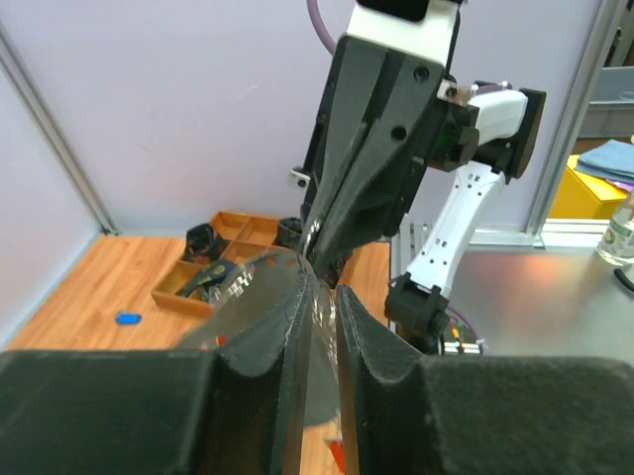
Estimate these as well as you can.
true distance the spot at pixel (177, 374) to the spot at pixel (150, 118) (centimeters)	86.6
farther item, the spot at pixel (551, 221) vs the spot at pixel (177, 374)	spot at pixel (551, 221)
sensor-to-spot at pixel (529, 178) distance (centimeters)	75.6
